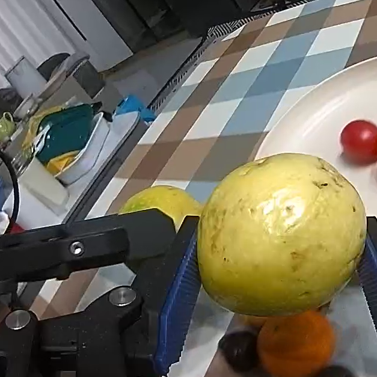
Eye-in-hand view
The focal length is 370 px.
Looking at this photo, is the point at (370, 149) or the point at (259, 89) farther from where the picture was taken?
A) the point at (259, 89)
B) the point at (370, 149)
A) the point at (259, 89)
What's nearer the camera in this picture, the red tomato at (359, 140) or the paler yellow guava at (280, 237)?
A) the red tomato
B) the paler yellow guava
B) the paler yellow guava
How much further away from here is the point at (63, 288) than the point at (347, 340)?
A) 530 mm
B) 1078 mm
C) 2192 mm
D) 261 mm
D) 261 mm
